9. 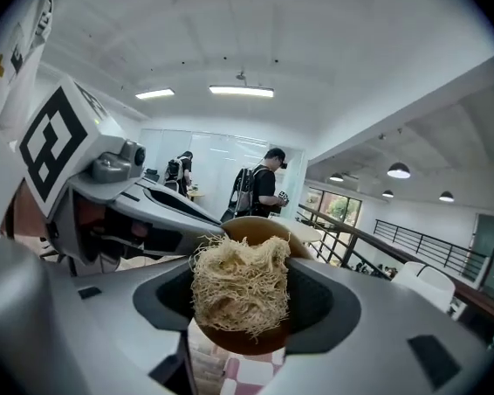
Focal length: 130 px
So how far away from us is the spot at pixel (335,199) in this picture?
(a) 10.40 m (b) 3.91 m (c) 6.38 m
c
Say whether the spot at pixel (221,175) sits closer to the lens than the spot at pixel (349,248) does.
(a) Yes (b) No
b
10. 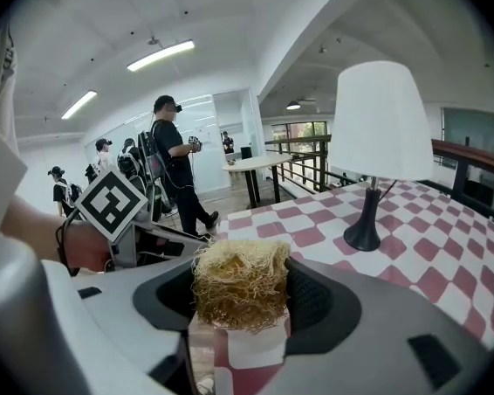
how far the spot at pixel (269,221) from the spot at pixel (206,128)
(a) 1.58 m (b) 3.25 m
b
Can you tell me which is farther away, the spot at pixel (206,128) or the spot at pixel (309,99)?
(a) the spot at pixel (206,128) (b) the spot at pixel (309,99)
b
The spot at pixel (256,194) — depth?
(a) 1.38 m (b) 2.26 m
b
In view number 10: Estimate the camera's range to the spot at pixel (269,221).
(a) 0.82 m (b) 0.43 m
b
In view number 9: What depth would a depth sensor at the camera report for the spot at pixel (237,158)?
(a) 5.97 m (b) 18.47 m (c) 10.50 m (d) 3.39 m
d
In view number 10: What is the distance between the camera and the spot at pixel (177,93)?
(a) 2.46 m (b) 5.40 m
a
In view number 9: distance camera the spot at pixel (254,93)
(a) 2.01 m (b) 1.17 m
a
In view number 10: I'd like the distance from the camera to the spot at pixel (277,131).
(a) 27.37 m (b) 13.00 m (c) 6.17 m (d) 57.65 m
c
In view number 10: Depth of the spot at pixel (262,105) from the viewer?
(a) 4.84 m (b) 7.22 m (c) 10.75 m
a
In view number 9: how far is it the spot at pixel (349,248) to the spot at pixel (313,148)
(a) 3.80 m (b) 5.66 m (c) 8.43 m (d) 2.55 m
d
